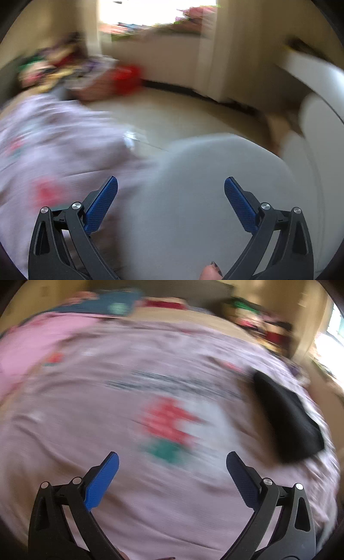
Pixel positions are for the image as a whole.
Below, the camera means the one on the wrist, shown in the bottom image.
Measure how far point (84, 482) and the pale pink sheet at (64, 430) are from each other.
Roughly 0.143m
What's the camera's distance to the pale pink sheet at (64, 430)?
Roughly 0.153m
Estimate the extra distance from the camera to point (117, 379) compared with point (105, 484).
Roughly 0.147m
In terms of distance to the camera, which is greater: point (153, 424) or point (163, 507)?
Point (153, 424)
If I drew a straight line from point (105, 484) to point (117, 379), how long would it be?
Roughly 0.197m
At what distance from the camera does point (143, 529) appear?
Roughly 0.098m
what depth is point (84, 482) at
Roughly 0.062m
